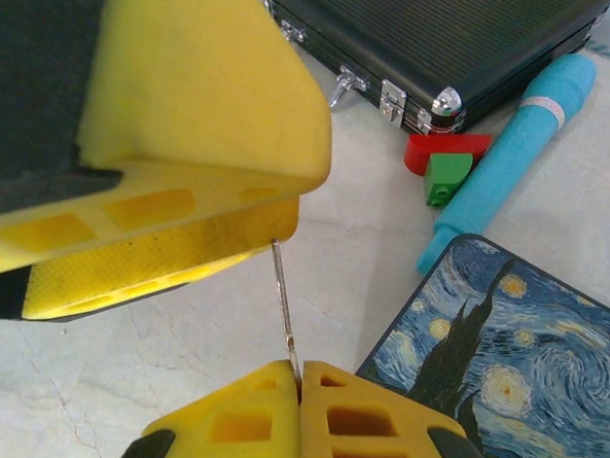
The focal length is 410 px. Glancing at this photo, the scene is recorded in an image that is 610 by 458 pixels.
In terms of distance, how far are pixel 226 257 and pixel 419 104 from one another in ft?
0.896

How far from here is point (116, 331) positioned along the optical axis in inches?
11.90

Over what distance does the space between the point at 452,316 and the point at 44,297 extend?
18.8 cm

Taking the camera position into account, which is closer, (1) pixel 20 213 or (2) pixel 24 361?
(1) pixel 20 213

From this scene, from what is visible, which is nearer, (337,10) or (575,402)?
(575,402)

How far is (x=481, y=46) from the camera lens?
0.324m

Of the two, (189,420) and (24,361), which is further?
(24,361)

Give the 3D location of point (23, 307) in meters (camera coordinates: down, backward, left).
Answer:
(0.017, -0.086, 0.062)

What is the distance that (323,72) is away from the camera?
0.419m

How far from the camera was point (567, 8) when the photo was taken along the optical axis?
0.338 m

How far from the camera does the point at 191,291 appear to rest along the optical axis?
31.3cm

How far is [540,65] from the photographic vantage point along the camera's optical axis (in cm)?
34.8

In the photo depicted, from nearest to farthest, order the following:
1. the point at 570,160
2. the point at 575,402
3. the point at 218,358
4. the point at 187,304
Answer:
the point at 575,402 → the point at 218,358 → the point at 187,304 → the point at 570,160

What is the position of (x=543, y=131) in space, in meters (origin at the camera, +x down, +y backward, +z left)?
(-0.076, -0.320, -0.186)

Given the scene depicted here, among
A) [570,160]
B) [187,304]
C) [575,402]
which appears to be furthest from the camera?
[570,160]

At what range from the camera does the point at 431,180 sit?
0.318m

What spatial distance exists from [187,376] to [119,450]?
2.46 inches

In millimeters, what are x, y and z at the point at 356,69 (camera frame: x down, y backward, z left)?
(-142, -362, -46)

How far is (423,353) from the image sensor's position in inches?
8.13

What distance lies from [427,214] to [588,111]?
0.185m

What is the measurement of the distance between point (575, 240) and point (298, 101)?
328 mm

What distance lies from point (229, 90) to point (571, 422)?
0.219m

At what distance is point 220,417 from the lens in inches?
2.76
